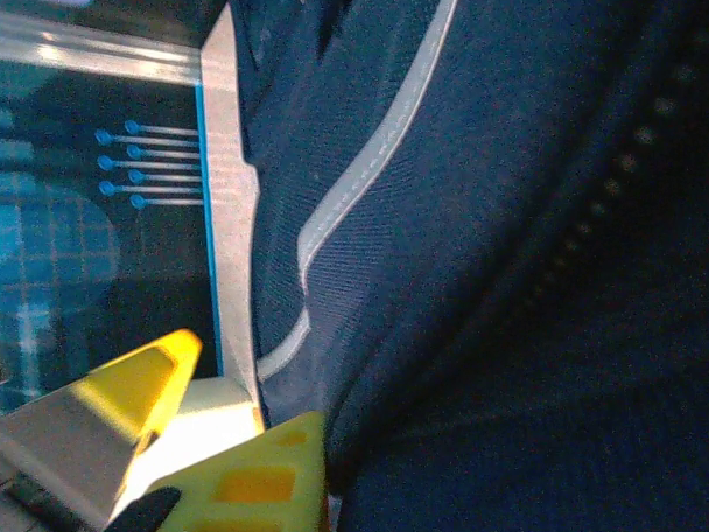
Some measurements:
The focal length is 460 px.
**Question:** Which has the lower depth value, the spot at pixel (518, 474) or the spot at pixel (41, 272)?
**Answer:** The spot at pixel (518, 474) is nearer the lens.

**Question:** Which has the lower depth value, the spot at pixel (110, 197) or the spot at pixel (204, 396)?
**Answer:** The spot at pixel (204, 396) is nearer the lens.

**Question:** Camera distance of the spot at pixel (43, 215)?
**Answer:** Looks like 60.9 cm.

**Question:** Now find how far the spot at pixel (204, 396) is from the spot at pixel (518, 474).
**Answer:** About 55.2 cm.

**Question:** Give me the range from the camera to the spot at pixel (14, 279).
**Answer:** Around 58.9 cm.

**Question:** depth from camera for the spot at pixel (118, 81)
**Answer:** Roughly 66.3 cm.

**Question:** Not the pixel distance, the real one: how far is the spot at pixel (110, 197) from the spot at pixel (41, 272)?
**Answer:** The distance is about 13.5 cm.

